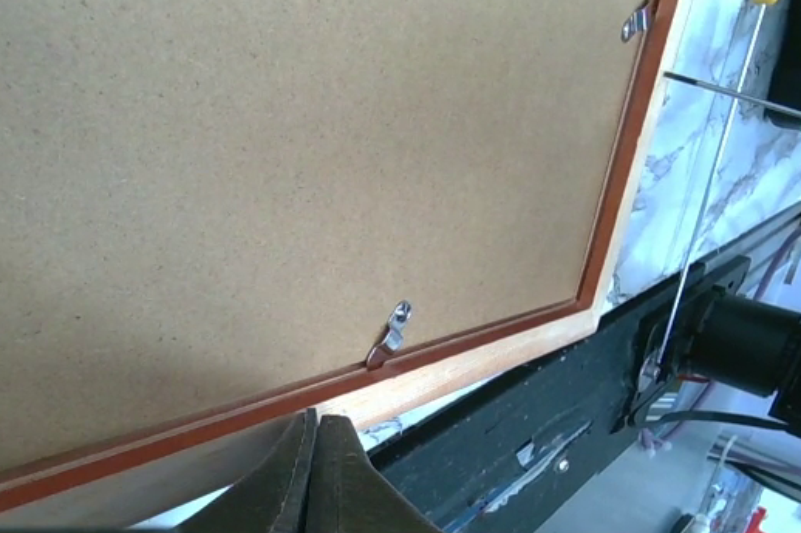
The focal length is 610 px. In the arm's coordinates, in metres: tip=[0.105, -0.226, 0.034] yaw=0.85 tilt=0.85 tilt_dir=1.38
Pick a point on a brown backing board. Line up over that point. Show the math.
Brown backing board: at (136, 399)
Where the gripper would land: (288, 408)
Gap right in the picture ≈ -0.038 m
Gap up in the picture ≈ 0.019 m
Picture right, in the arm's axes = (cos(yaw), sin(yaw)) = (cos(0.85), sin(0.85)) = (0.660, 0.751)
Picture up, in the arm's axes = (-sin(yaw), cos(yaw)) = (-0.751, 0.660)
Move = gap right × picture right + gap up × picture up = -0.038 × (0.660, 0.751) + 0.019 × (-0.751, 0.660) = (-0.039, -0.016) m
Target = tip + move = (0.105, -0.226) + (-0.039, -0.016) = (0.066, -0.242) m
Length of the move = √((-0.039)² + (-0.016)²) = 0.042 m
Already lined up (within 0.02 m)? 0.042 ≥ 0.02, so no
